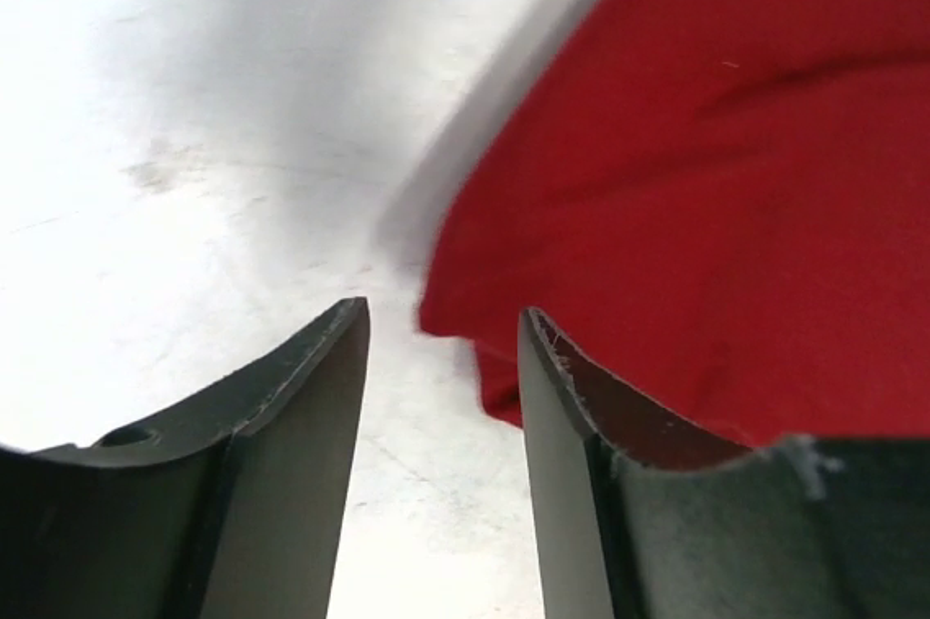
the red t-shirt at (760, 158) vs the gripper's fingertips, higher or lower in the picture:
higher
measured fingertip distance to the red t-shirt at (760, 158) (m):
0.135
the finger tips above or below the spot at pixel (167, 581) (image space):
above
